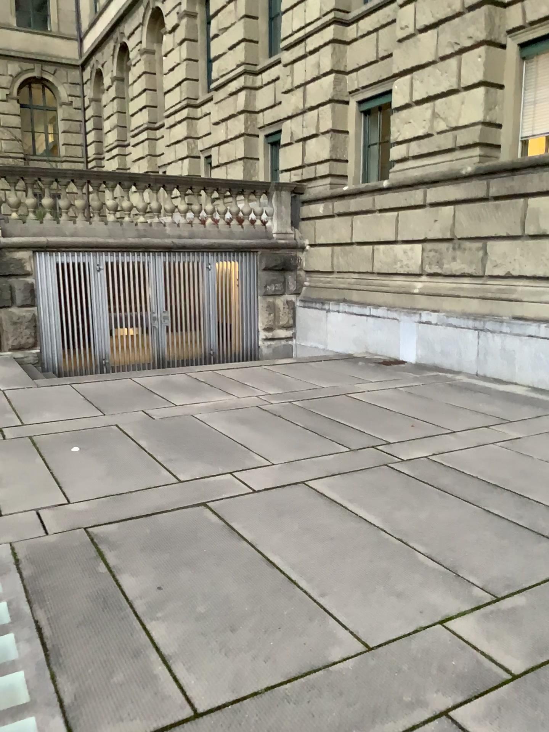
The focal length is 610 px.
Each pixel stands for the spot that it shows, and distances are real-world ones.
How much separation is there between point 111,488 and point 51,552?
0.88 meters

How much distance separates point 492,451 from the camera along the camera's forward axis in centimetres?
477

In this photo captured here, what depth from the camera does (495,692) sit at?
2172mm

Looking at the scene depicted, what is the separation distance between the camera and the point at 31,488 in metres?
4.00

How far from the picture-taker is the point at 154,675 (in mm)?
2248

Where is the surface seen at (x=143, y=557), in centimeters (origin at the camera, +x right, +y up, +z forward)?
(-67, -103, 312)

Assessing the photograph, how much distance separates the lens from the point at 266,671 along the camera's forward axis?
2.27 metres

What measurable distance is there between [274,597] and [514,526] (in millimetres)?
1564

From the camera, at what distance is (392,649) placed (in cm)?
241

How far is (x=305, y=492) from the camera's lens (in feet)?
13.3

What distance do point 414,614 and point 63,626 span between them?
1.49 metres

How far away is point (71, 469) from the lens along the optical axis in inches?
172

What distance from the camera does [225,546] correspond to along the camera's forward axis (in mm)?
3266

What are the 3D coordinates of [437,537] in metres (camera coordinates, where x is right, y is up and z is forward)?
(0.91, -0.99, 3.35)

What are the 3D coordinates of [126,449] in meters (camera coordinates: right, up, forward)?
(-1.17, -0.72, 4.82)

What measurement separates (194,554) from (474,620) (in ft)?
4.58
